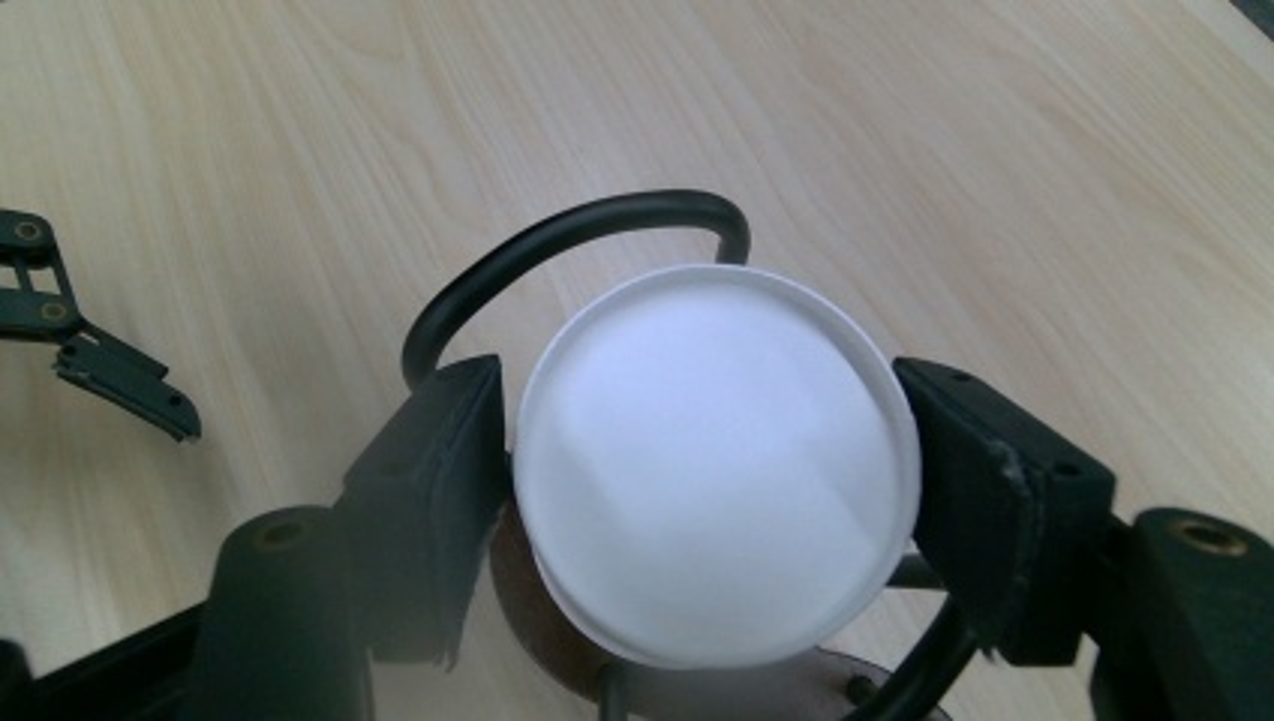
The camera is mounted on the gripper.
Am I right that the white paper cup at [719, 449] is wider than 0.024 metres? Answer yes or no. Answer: Yes
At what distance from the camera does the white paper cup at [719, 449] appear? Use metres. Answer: ~0.083 metres
